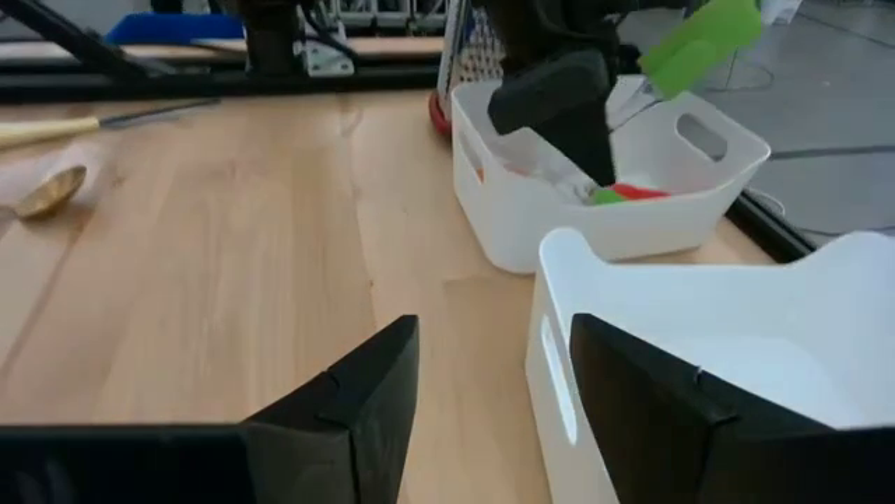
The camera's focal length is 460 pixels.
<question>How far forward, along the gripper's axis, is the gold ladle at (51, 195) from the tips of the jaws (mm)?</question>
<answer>roughly 217 mm</answer>
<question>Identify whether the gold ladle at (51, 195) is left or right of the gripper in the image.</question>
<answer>left</answer>
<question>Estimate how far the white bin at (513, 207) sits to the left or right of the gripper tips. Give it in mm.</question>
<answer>right 28 mm</answer>
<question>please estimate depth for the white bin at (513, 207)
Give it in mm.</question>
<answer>roughly 271 mm</answer>
